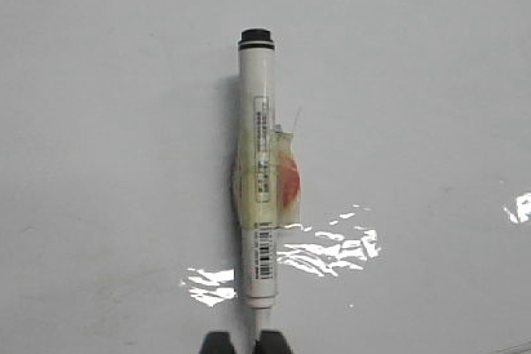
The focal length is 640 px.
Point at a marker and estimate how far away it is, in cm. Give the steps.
Position in the image: (257, 203)
Edges: (235, 180), (276, 179)
Size in the image = √((276 - 235)² + (180 - 179)²) = 41 px
Actual size ≈ 1.8 cm
Distance from the camera = focal length × actual size / size in the image = 640 × 1.8 / 41 = 28.1 cm
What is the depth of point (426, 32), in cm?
30.5
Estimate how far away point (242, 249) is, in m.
0.284
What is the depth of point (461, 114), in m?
0.305
